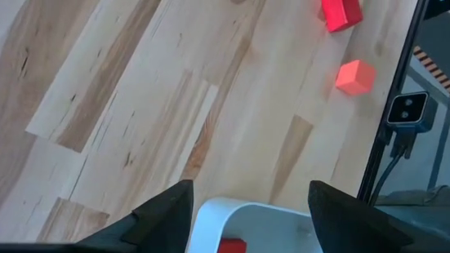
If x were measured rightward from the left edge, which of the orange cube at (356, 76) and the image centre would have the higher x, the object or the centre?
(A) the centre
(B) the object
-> (B) the object
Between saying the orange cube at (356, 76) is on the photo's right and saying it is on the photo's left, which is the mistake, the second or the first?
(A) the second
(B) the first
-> (A) the second
